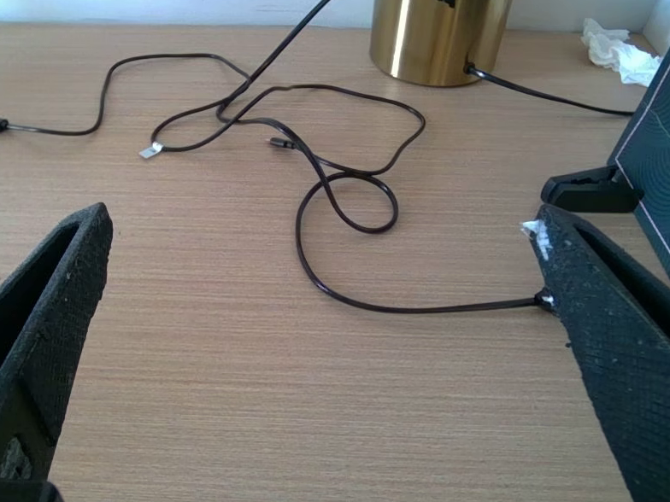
Between the spot at pixel (x=410, y=464) and the spot at pixel (x=240, y=248), the one that lies farther from the camera is the spot at pixel (x=240, y=248).
Taking depth into account, the spot at pixel (x=543, y=313) and the spot at pixel (x=194, y=436) are 22.2 cm apart.
The image puts the spot at pixel (x=543, y=313) at a depth of 35.8 cm.
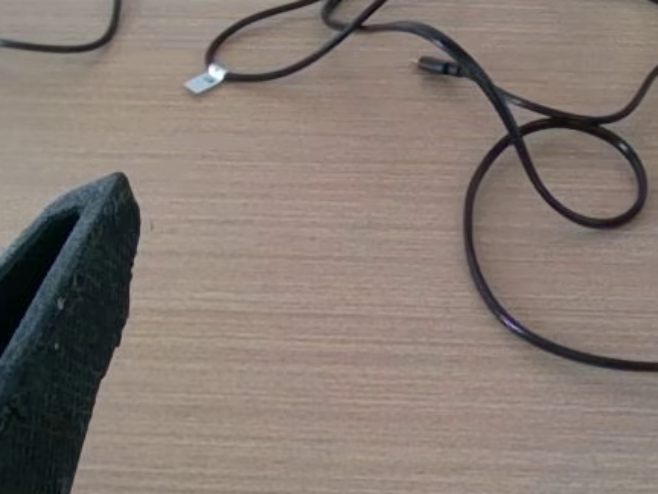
Between the spot at pixel (x=637, y=76) and the spot at pixel (x=623, y=395), the one that lies farther from the camera is the spot at pixel (x=637, y=76).
Taking depth into account, the spot at pixel (x=529, y=360) and the spot at pixel (x=556, y=295) are 3.2 cm apart.
The image puts the spot at pixel (x=556, y=295) at a depth of 35.8 cm.
